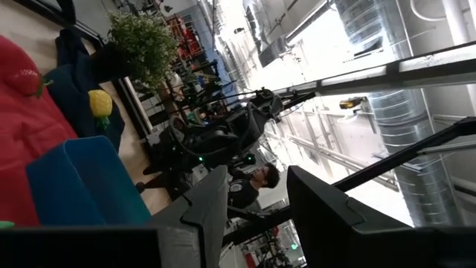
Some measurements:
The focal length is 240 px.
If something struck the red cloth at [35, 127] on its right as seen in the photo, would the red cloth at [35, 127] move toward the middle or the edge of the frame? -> the edge
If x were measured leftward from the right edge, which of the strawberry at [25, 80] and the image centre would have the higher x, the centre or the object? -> the object
